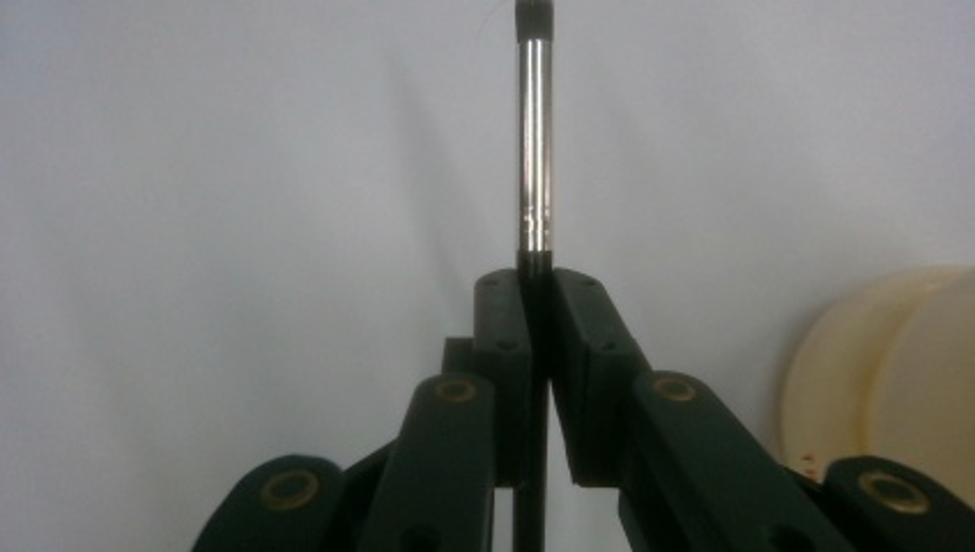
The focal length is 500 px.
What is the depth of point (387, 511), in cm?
4.8
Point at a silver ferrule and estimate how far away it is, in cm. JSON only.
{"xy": [532, 49], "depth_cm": 8.4}
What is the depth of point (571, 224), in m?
0.165
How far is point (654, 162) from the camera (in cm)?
17.0
